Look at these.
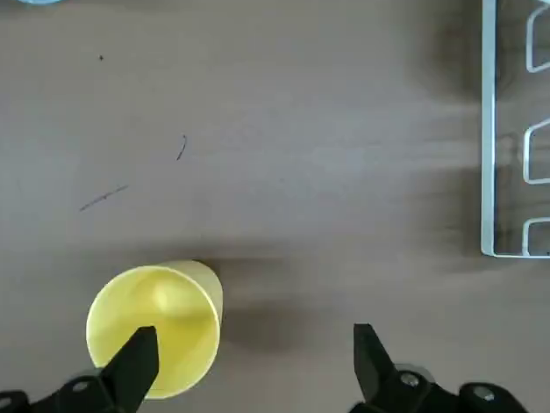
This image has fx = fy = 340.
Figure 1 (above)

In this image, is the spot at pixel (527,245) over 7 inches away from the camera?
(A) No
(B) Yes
(B) Yes
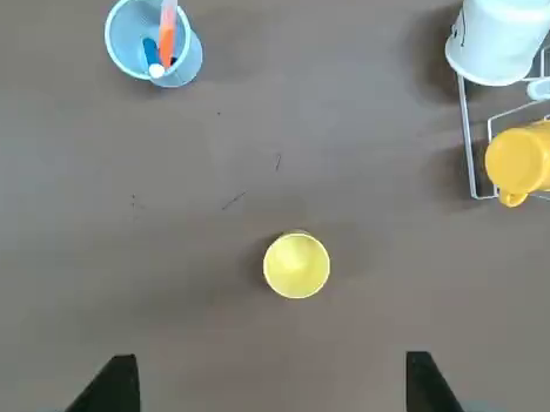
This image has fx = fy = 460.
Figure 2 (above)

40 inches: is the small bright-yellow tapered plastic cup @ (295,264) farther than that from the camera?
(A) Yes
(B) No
(B) No
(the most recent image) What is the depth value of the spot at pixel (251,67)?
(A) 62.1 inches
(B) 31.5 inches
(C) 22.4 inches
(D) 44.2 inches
(C) 22.4 inches
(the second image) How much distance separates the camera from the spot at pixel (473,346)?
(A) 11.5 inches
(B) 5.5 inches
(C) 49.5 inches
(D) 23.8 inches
(D) 23.8 inches
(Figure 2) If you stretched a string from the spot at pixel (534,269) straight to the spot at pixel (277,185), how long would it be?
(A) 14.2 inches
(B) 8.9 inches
(A) 14.2 inches
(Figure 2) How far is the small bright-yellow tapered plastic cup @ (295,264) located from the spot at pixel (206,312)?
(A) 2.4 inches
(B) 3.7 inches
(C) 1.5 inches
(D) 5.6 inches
(D) 5.6 inches
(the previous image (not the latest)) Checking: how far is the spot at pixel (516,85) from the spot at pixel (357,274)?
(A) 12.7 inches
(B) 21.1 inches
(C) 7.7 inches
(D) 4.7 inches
(C) 7.7 inches
